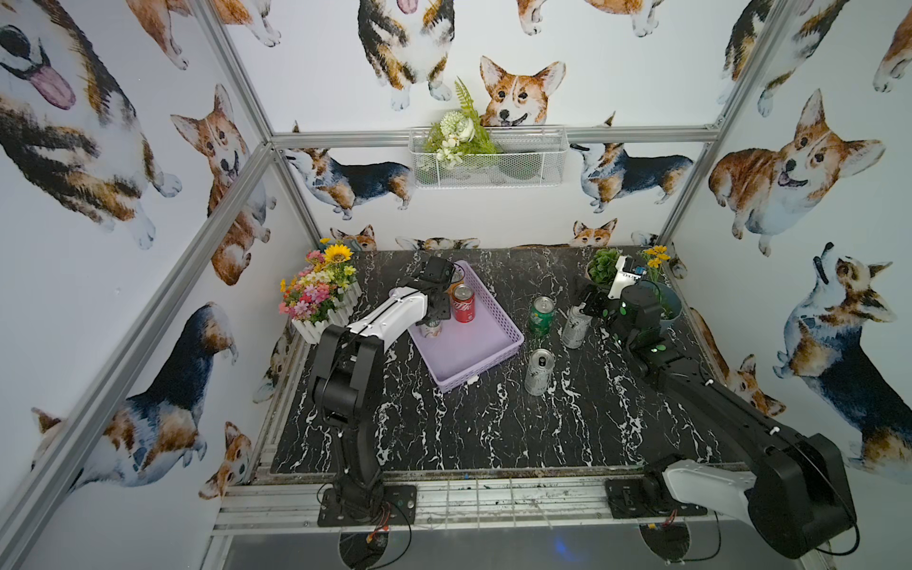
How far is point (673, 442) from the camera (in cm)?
83.8
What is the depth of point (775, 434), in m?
0.445
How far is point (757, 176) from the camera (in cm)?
86.1
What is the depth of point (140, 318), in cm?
57.0
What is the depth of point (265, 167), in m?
0.896
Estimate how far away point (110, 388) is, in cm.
49.4
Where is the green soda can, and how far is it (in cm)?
(541, 318), 95.5 cm
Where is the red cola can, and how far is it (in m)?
(464, 295), 0.975 m
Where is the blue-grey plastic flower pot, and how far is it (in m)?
(671, 304), 0.968 m
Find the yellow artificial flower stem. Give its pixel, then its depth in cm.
(654, 255), 96.4 cm
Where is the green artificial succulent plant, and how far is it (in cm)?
(603, 267), 99.8 cm
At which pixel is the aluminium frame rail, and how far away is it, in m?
(261, 509), 0.761 m
